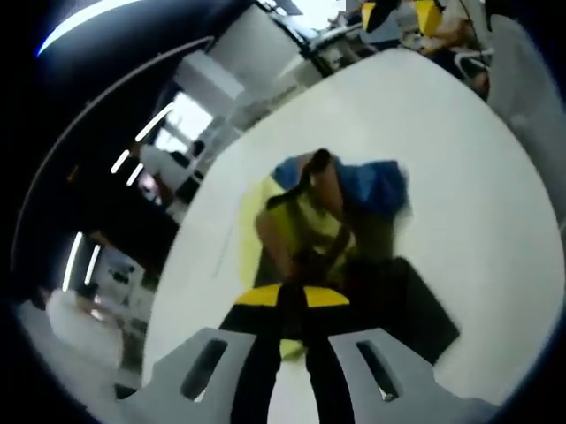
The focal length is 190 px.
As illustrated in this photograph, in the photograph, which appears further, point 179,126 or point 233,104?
point 179,126

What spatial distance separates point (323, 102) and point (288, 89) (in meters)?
4.354

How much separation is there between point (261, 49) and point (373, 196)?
4.799 metres

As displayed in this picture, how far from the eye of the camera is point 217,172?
2.876 feet

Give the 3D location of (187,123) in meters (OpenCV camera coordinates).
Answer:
(-2.722, -2.252, 4.086)

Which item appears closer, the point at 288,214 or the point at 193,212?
the point at 288,214

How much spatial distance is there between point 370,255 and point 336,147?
0.220 m

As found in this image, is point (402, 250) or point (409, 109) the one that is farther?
point (409, 109)

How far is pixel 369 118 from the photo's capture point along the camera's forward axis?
31.0 centimetres

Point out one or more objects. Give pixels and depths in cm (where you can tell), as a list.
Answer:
- pale yellow template (252, 216)
- crumpled garment (340, 221): 16.6 cm
- white table (460, 176)

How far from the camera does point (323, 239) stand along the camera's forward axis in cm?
16.1

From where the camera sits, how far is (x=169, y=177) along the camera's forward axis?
1645mm

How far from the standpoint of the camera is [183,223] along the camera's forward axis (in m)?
0.837

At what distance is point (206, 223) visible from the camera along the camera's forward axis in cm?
58.7

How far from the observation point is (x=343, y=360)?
0.138 ft

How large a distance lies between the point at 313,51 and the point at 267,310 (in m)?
0.909

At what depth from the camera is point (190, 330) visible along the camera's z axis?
12.75 inches

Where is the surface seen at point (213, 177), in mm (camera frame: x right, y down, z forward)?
(-382, -150, 870)
